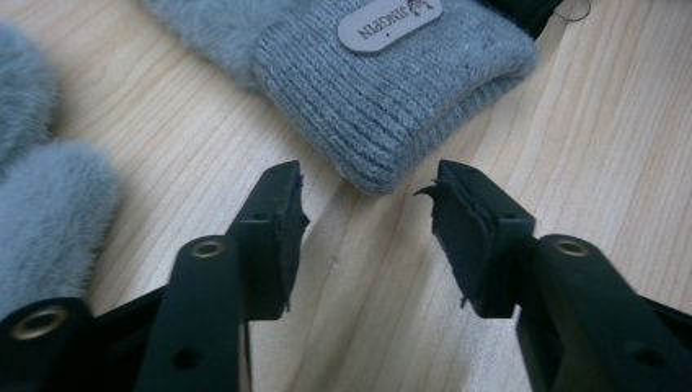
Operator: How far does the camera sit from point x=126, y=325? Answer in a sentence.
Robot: The distance between the camera and point x=126, y=325 comes out to 2.5 in.
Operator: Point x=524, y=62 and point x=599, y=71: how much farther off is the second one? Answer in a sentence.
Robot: The additional distance from the camera to point x=599, y=71, beyond point x=524, y=62, is 1.1 in.
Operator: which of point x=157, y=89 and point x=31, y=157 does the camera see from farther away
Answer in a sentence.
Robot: Of point x=157, y=89 and point x=31, y=157, the one sitting further away is point x=157, y=89.
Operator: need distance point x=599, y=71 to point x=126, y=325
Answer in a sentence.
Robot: Point x=599, y=71 and point x=126, y=325 are 7.4 in apart.
